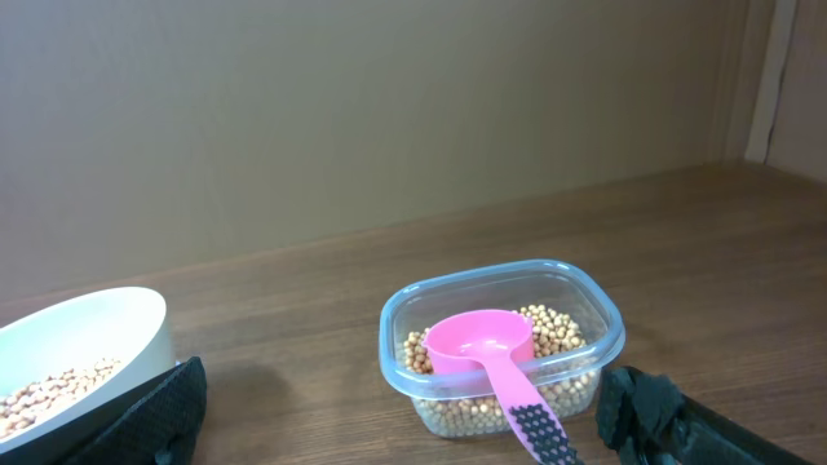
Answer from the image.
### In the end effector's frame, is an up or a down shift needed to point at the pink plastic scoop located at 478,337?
down

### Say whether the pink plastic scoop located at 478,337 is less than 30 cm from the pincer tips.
yep

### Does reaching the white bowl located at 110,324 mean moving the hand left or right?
left

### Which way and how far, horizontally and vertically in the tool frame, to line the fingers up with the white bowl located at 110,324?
26.6 cm left, 15.7 cm down

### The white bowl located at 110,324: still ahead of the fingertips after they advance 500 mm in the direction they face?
nope

